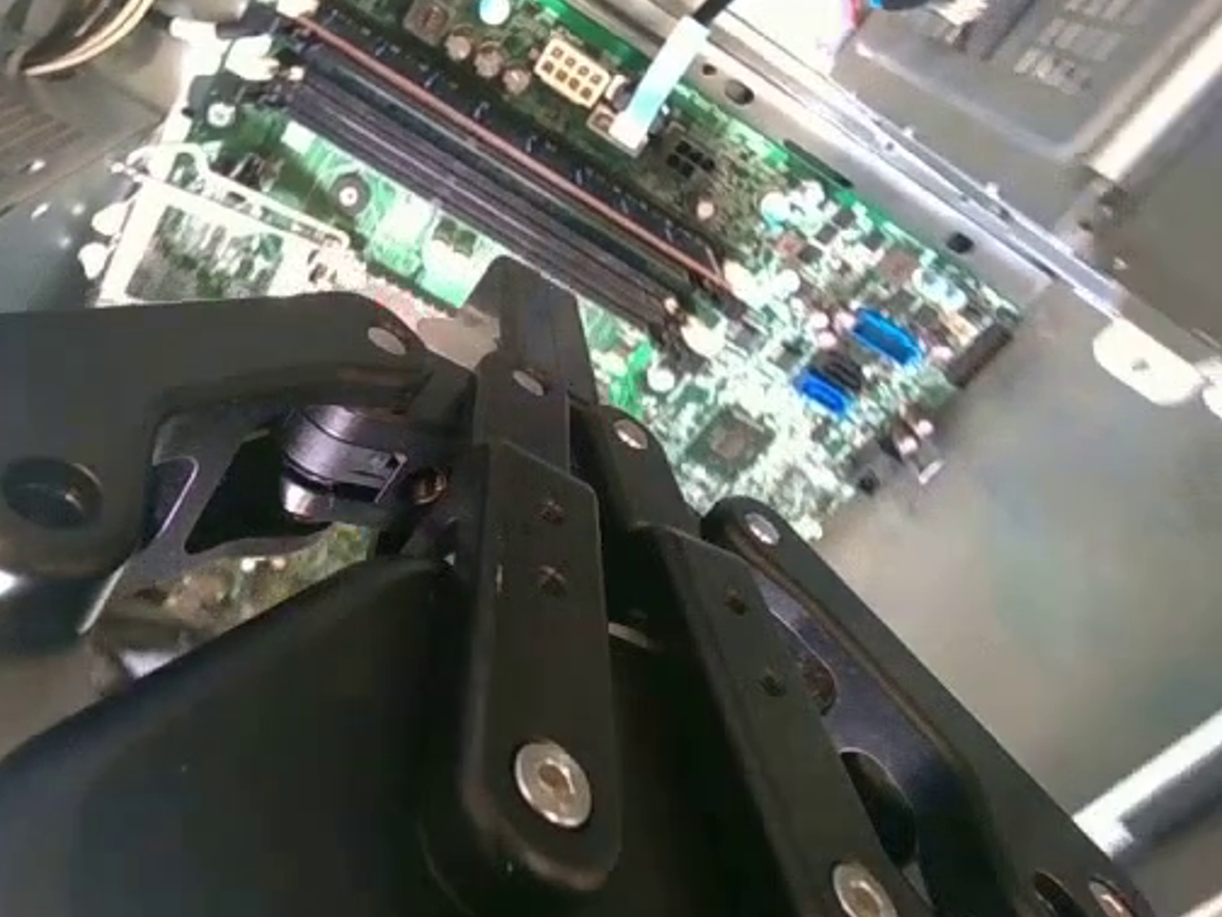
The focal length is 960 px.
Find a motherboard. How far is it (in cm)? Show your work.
Location: (408, 110)
Endpoints: (224, 70), (931, 430)
Size in pixels = √((931 − 224)² + (430 − 70)²) = 793 px
Actual size ≈ 23.6 cm
Distance = focal length × actual size ÷ size in pixels = 960 × 23.6 ÷ 793 = 28.6 cm
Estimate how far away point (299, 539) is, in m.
0.107
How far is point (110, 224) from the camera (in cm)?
26.8
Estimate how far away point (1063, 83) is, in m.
0.166
